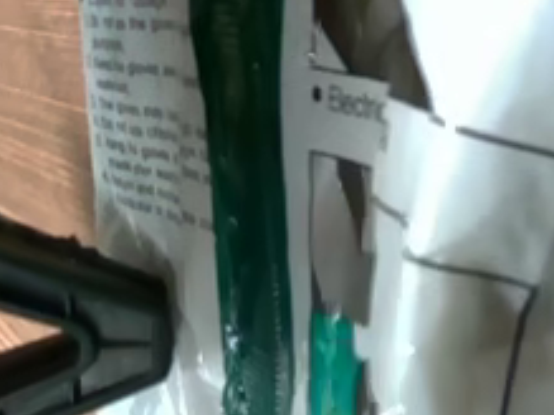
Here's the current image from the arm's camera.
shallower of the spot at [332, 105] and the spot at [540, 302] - The spot at [540, 302]
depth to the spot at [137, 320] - 136 mm
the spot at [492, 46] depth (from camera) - 58 mm
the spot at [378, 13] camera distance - 80 mm
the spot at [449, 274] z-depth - 63 mm
